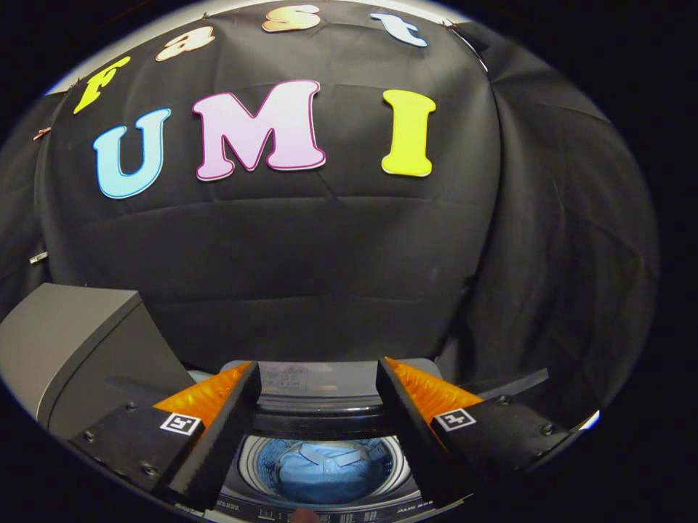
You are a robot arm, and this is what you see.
In camera coordinates, the point at x=502, y=276 has a depth of 66.9 cm.
Checking the point at x=216, y=384 against the point at x=400, y=195, the one with less depth is the point at x=216, y=384.
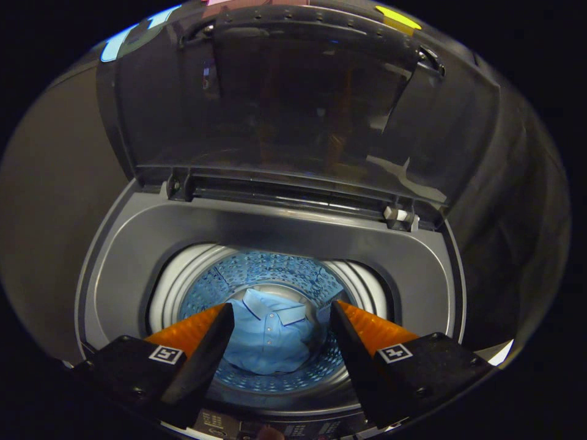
In camera coordinates, the dark translucent lid seen at x=291, y=104 has a depth of 13.8 cm.
Checking the point at x=208, y=313 against the point at x=205, y=178, the one with less depth is the point at x=208, y=313.
